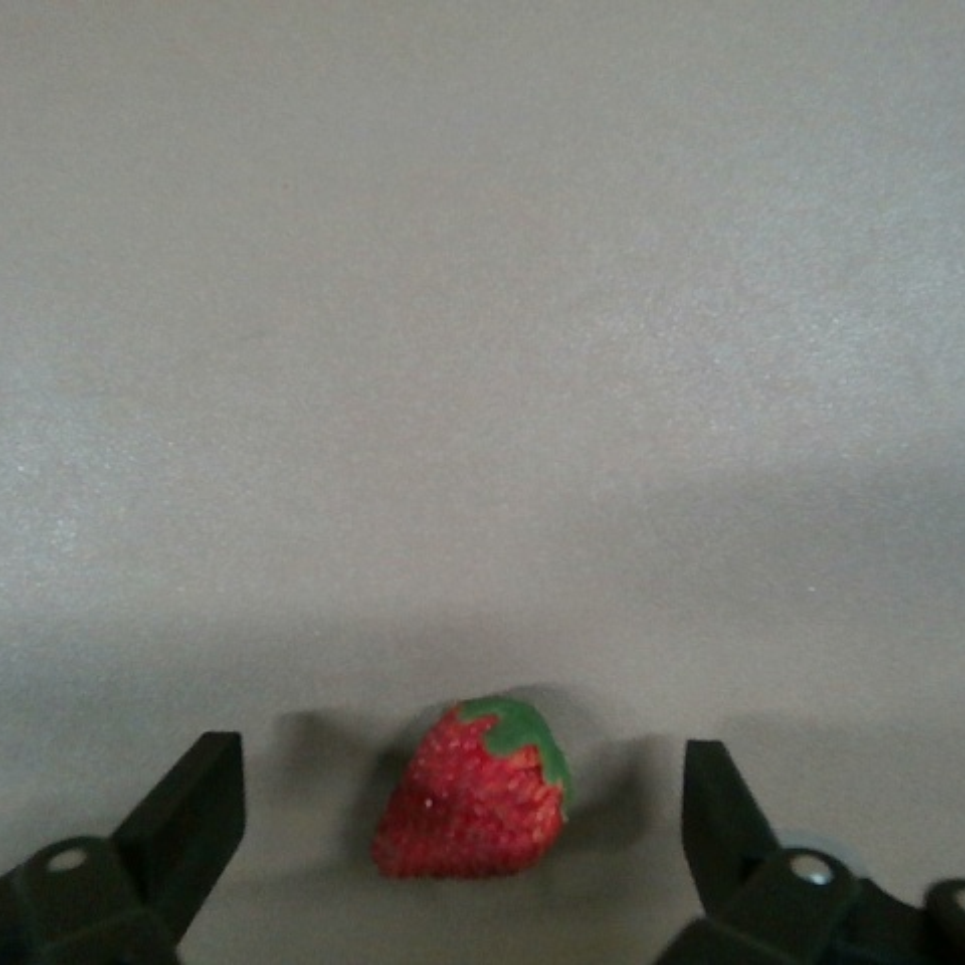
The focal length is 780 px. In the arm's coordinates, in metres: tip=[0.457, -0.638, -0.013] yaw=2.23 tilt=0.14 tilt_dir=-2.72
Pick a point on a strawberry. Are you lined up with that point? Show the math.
Strawberry: pixel (477, 803)
Where the gripper would land: (464, 785)
Gap right in the picture ~ 0.004 m
Gap up in the picture ~ 0.006 m (measured parallel to the ground, though from here the point appears below the landing spot)
Picture right, in the arm's axes = (cos(yaw), sin(yaw)) = (cos(2.23), sin(2.23)) = (-0.612, 0.790)
Picture up, in the arm's axes = (-sin(yaw), cos(yaw)) = (-0.790, -0.612)
Move = gap right * picture right + gap up * picture up = 0.004 * (-0.612, 0.790) + 0.006 * (-0.790, -0.612) = (-0.007, -0.001) m
Goal = tip + move = (0.457, -0.638) + (-0.007, -0.001) = (0.450, -0.639) m
Length of the move = sqrt((-0.007)**2 + (-0.001)**2) = 0.007 m
Lined up (within 0.02 m)? 0.007 < 0.02, so yes
